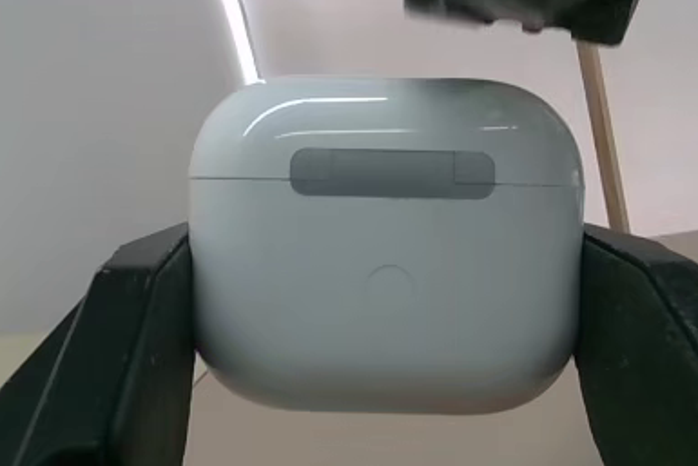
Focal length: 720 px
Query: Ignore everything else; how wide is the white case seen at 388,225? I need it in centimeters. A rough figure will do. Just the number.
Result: 5
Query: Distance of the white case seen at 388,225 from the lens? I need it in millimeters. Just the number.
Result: 87
